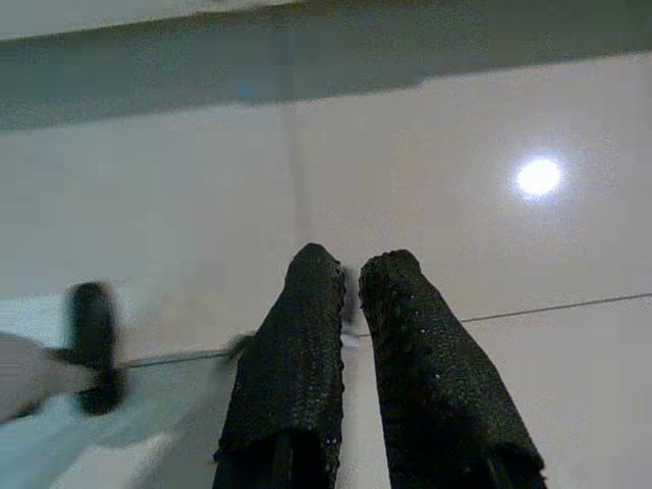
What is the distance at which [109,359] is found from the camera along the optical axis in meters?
0.56

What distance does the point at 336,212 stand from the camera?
61.4cm

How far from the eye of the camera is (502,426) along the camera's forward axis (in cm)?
5.8

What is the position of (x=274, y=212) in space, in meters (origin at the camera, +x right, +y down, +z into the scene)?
(-0.077, -0.038, 0.619)

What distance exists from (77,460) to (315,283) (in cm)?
68.5

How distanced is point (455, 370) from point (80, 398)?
1.984 ft

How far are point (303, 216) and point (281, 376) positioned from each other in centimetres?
55.9

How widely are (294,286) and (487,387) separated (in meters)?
0.04

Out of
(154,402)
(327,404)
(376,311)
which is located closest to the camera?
(327,404)

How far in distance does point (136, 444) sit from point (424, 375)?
647mm

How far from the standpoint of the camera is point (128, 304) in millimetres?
620

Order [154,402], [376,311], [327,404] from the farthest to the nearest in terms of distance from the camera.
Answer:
1. [154,402]
2. [376,311]
3. [327,404]

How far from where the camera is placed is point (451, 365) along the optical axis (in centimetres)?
6.3

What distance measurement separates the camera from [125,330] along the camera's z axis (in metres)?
0.61

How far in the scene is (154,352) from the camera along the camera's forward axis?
60.6cm

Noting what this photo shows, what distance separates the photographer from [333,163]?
2.039ft

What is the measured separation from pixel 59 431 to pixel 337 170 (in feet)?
1.83

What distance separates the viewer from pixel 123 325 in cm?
61.4

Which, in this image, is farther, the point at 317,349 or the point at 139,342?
the point at 139,342

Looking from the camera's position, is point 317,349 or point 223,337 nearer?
point 317,349

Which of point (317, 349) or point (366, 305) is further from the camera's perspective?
point (366, 305)

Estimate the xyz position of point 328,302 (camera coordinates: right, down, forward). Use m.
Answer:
(0.001, 0.012, 0.075)

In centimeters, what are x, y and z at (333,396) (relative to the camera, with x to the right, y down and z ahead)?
(0.1, 2.4, 6.1)
